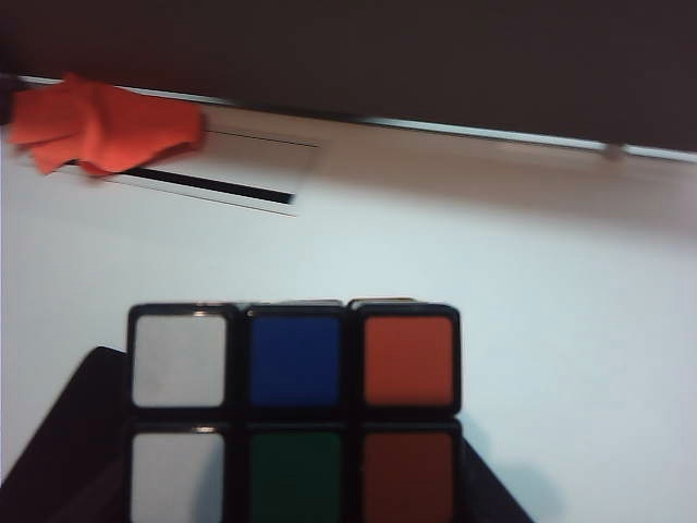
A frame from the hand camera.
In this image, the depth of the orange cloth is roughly 62.0 cm.
